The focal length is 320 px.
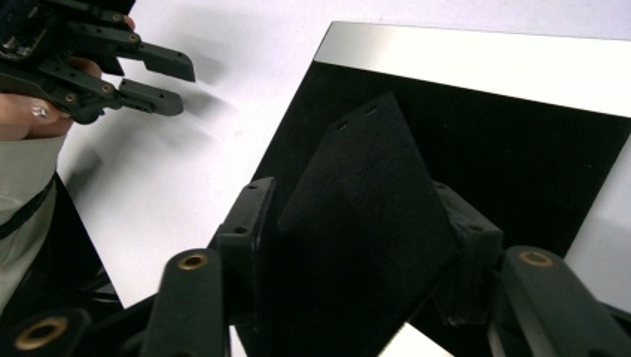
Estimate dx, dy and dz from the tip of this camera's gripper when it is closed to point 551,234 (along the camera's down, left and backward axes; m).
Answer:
(0.012, -0.078, -0.006)

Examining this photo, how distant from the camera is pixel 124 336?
64 mm

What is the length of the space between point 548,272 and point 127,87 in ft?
0.86

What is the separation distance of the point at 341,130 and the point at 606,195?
4.32 inches

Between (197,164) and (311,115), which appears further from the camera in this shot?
(197,164)

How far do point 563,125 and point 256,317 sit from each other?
0.434 feet

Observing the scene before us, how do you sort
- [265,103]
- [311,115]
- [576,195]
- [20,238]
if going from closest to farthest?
[576,195] < [311,115] < [265,103] < [20,238]

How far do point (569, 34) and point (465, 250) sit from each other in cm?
12.4

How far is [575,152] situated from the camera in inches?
4.75

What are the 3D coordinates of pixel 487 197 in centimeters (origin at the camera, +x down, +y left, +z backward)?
(0.7, -7.1, -13.2)

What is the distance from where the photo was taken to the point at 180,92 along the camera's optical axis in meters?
0.30

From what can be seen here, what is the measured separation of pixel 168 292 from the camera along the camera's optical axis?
0.06 m

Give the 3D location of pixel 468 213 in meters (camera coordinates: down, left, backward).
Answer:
(0.008, -0.038, -0.080)

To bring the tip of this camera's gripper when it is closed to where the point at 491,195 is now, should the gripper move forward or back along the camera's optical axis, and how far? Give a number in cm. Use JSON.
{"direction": "forward", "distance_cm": 1.9}

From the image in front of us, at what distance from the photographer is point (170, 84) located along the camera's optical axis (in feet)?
1.02

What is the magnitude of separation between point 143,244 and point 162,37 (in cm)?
22.4

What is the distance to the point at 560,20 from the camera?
138mm

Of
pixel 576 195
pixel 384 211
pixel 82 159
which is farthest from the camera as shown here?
pixel 82 159

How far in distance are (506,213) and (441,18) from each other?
0.11m

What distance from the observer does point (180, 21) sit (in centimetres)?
33.5

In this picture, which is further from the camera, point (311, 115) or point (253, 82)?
point (253, 82)

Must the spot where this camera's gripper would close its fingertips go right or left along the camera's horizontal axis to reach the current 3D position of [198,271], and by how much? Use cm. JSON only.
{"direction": "left", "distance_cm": 3.3}

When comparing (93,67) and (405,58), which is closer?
(405,58)

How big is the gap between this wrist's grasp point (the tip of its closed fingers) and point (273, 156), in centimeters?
10.4

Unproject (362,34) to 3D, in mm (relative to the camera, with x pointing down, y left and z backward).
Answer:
(-88, -29, -195)

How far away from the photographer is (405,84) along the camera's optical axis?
0.17m

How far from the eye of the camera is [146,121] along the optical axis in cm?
31.6
